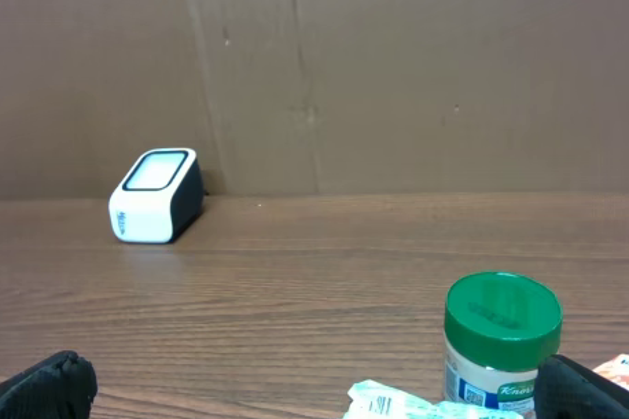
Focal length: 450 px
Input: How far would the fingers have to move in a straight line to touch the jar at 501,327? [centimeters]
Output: 18.2
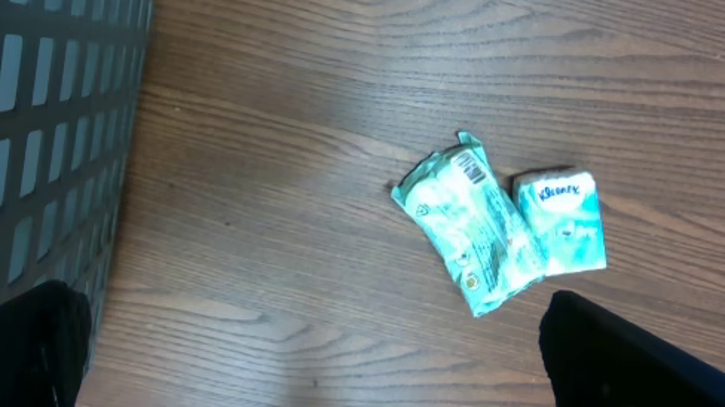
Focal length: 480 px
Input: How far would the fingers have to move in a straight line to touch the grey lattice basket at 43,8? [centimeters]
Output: 14.8
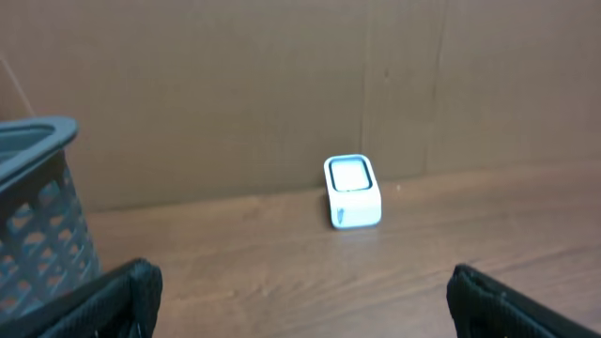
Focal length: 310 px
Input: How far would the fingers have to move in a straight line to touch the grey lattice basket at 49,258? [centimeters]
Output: 28.3
